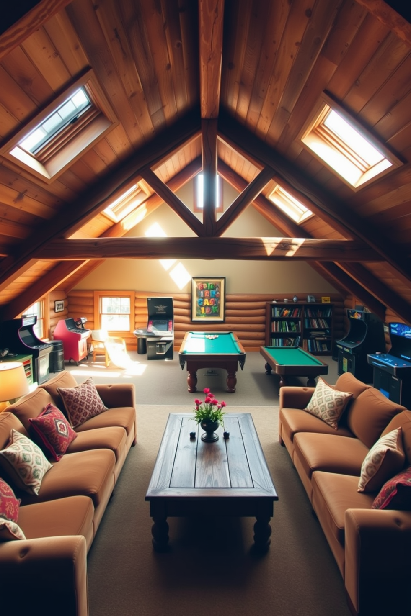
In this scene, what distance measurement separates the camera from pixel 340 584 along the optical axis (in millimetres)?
2286

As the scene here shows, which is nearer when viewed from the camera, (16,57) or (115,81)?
(16,57)

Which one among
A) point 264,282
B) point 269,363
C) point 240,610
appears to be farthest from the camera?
point 264,282

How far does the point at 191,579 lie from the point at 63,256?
4058 mm

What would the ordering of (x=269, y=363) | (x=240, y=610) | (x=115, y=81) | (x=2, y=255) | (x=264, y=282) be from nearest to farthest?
(x=240, y=610)
(x=115, y=81)
(x=2, y=255)
(x=269, y=363)
(x=264, y=282)

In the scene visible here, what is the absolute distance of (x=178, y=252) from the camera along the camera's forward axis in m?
4.92

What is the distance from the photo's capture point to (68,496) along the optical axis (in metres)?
2.44

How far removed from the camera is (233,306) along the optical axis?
9.09 meters

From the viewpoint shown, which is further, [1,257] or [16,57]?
[1,257]

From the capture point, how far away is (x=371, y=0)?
1.86 meters

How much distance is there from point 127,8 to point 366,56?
1.86 meters

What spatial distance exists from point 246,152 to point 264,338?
5184 millimetres

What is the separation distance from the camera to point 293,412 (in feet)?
12.5

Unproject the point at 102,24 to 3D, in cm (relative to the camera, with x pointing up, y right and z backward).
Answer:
(218, -79, -258)

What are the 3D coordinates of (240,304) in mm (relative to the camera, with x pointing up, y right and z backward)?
(108, 945, -9079)

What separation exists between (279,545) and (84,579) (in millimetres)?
1473

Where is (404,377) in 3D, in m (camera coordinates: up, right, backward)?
(-1.04, 2.98, -5.08)

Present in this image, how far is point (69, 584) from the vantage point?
5.81 ft

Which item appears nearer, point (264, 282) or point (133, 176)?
point (133, 176)

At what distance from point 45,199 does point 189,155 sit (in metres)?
3.37

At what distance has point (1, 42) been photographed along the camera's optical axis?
1805mm

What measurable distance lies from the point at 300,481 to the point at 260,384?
302 cm

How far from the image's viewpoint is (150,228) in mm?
8879
